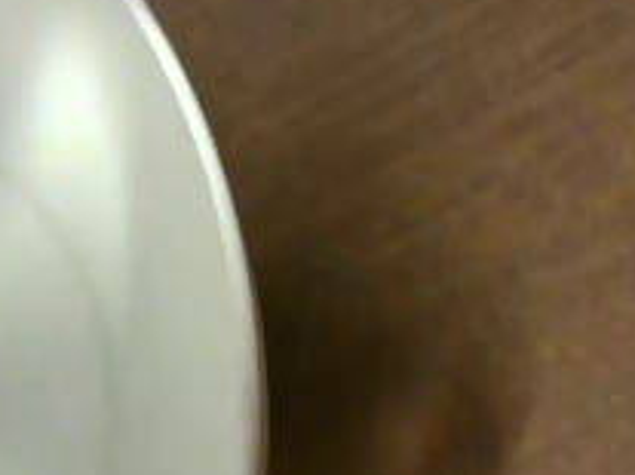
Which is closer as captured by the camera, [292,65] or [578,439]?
[578,439]

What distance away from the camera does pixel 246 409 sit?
5.22 inches

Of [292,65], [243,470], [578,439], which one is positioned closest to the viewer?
[243,470]

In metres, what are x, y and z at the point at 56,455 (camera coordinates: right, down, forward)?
(-0.047, 0.040, 0.184)

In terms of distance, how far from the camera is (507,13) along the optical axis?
6.97 inches

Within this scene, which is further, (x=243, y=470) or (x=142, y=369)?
(x=142, y=369)

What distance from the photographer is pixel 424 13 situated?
0.181 metres

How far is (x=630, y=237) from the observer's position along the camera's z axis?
164 mm

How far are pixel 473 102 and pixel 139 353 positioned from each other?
0.240ft

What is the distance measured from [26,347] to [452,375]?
0.262 ft

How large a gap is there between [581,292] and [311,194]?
0.051 m

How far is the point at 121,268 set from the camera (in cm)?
18.3

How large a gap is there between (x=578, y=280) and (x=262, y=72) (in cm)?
6.9

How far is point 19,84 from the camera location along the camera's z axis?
191 mm

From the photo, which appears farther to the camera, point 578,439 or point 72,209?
point 72,209

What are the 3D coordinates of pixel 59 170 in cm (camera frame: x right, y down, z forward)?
(-4.7, -1.2, 19.0)

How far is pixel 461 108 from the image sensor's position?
0.176 meters

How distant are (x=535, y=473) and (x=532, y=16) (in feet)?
0.259

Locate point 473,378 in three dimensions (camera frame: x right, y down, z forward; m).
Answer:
(0.027, 0.024, 0.167)

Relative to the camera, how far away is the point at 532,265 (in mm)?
168

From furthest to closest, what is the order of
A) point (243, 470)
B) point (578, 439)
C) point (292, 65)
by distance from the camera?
point (292, 65)
point (578, 439)
point (243, 470)

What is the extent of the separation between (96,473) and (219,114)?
6.9cm

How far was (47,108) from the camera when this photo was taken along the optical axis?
0.188 metres
